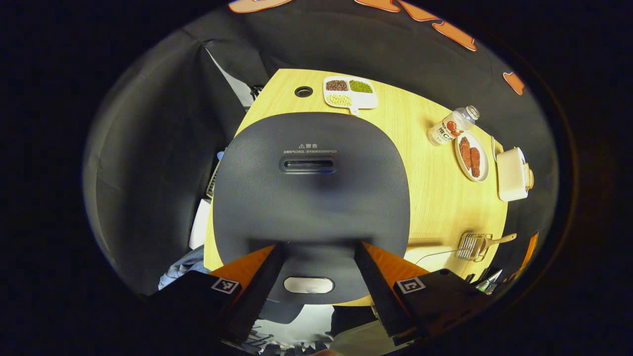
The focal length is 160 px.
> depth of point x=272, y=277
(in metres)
0.107 m.
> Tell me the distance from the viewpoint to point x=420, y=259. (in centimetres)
21.0 cm.
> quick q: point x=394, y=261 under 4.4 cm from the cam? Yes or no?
No.
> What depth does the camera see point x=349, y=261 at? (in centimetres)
14.5 cm.
